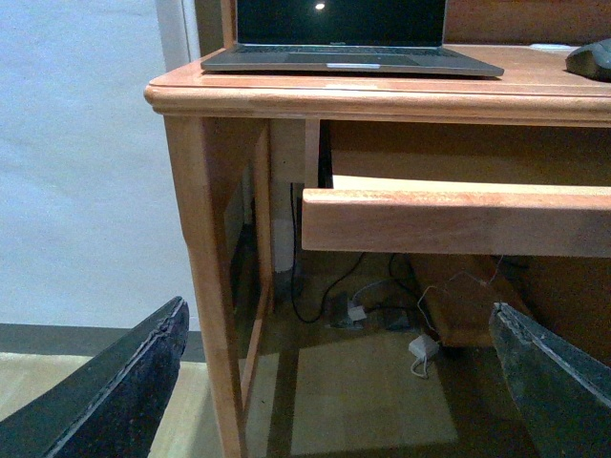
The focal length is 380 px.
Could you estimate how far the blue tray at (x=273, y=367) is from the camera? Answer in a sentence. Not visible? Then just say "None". None
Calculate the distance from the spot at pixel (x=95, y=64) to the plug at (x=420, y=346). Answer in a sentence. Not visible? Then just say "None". They're about 92.2cm apart.
